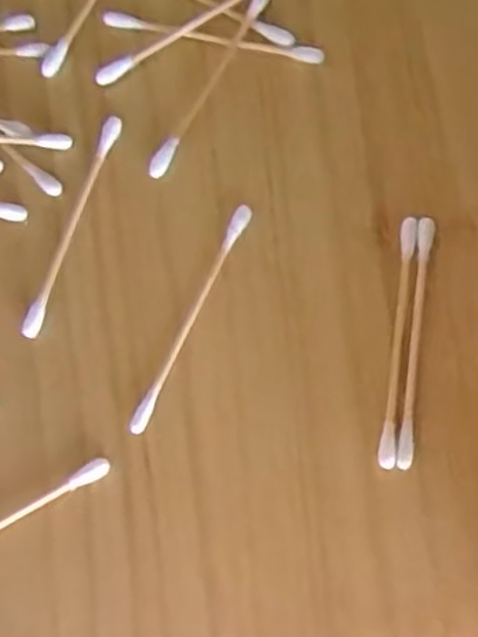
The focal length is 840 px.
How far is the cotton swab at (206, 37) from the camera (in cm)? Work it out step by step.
Endpoints: (105, 13), (324, 53)
Real span ≈ 7.1 cm
Span in pixels = √((324 - 105)² + (53 - 13)²) = 223 px
Distance from the camera = focal length · real span / span in pixels = 840 · 7.1 / 223 = 26.7 cm
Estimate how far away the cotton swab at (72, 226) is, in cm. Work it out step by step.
Endpoints: (117, 116), (27, 339)
Real span ≈ 7.1 cm
Span in pixels = √((117 - 27)² + (339 - 116)²) = 240 px
Distance from the camera = focal length · real span / span in pixels = 840 · 7.1 / 240 = 24.9 cm
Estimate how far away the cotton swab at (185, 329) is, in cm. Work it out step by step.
Endpoints: (247, 206), (133, 435)
Real span ≈ 7.3 cm
Span in pixels = √((247 - 133)² + (435 - 206)²) = 256 px
Distance from the camera = focal length · real span / span in pixels = 840 · 7.3 / 256 = 24.0 cm
